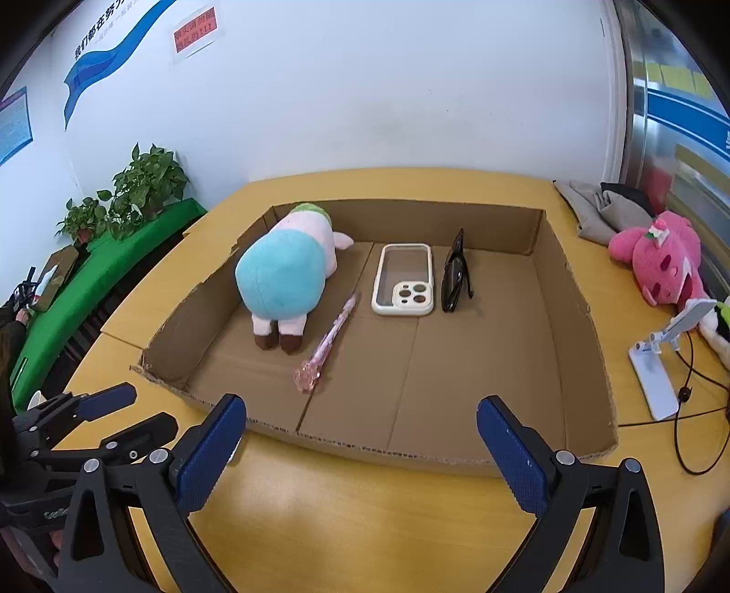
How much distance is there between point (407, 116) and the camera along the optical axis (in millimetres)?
664

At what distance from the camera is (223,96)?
2.242ft

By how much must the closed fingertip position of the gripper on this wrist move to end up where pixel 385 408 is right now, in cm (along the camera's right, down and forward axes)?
(2.1, 5.1, 12.1)

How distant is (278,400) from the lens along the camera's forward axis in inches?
10.60

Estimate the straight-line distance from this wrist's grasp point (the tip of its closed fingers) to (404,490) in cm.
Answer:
13.2

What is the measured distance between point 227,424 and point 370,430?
6.86 inches

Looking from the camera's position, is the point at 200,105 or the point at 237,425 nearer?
the point at 237,425

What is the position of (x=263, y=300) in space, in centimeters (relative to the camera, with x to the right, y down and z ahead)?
(-10.3, -1.4, 27.9)

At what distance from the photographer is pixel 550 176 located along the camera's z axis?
2.128 ft

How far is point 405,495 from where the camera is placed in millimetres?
193

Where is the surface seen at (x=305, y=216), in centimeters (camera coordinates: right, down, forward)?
(-7.3, -12.6, 34.2)

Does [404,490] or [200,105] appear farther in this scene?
[200,105]

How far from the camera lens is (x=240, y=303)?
1.275ft

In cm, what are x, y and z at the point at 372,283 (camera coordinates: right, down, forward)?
(1.5, -4.2, 37.6)

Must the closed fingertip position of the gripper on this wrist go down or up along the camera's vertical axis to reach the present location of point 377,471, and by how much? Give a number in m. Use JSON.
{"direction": "down", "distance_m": 0.097}

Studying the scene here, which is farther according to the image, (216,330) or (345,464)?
(216,330)

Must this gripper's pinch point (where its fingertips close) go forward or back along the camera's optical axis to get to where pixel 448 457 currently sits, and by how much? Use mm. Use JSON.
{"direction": "forward", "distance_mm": 79}

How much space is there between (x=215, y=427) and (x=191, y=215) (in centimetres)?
131.0

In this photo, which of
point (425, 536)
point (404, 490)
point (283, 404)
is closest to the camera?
point (425, 536)

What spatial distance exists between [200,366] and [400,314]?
10.25 inches

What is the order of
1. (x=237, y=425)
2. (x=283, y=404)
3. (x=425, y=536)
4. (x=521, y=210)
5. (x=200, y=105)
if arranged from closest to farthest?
1. (x=237, y=425)
2. (x=425, y=536)
3. (x=283, y=404)
4. (x=521, y=210)
5. (x=200, y=105)

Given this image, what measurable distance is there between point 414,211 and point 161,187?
1.065 meters

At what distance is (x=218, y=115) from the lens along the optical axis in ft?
2.438

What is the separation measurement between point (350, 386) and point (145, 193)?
112.9 centimetres

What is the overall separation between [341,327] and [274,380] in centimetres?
9.9

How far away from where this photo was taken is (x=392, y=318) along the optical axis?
32.8 centimetres

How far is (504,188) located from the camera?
1.977ft
